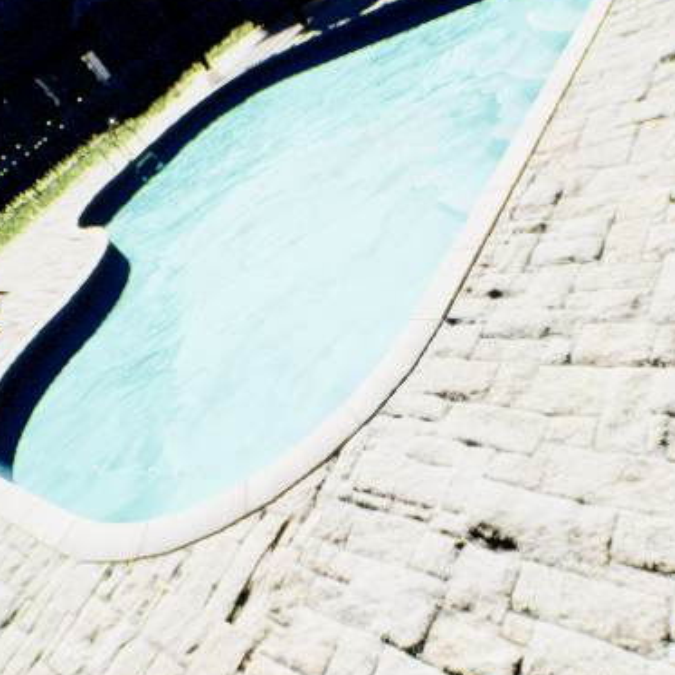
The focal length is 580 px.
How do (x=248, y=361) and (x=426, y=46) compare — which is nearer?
(x=248, y=361)

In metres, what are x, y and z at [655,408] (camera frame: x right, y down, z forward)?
(1.72, 0.38, 2.98)

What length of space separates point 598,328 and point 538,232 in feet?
4.22

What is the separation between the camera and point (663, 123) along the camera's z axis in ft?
15.5

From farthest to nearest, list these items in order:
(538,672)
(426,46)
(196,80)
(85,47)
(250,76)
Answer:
(85,47), (196,80), (250,76), (426,46), (538,672)

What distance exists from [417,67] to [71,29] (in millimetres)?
18086

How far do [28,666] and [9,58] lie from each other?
33377 millimetres

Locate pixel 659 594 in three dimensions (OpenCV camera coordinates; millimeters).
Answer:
(1395, 1110, 2377)

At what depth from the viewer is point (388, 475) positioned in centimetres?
366

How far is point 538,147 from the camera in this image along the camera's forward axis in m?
5.51

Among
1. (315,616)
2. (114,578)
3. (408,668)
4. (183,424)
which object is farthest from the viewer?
(183,424)

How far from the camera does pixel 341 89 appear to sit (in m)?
15.8

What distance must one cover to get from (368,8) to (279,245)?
6.35 meters

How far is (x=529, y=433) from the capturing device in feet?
10.8

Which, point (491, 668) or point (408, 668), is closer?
point (491, 668)

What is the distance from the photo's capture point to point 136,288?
11368mm

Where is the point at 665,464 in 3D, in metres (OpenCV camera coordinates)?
(1.63, 0.63, 2.75)

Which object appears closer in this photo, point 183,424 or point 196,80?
point 183,424

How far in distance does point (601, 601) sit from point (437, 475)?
1184 mm

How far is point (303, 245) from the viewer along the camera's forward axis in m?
12.9

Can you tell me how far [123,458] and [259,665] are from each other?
7857 mm

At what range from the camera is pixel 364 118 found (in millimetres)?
16147

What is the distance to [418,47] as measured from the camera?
45.0 feet
